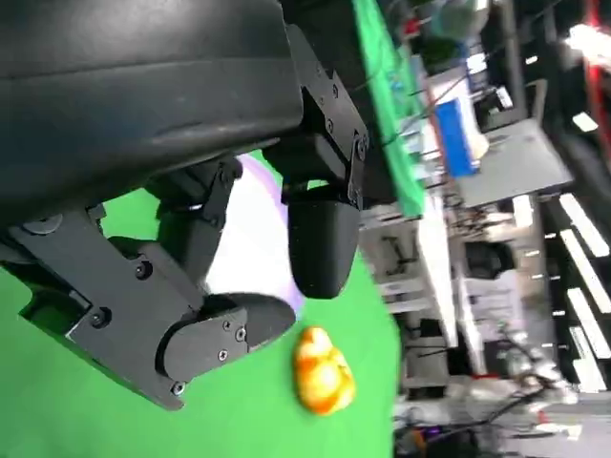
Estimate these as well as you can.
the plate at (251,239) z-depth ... 0.410 metres
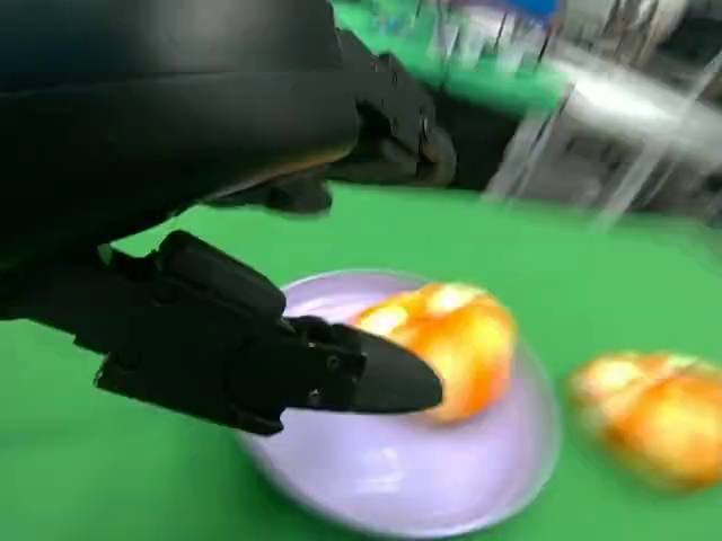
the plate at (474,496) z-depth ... 0.238 metres
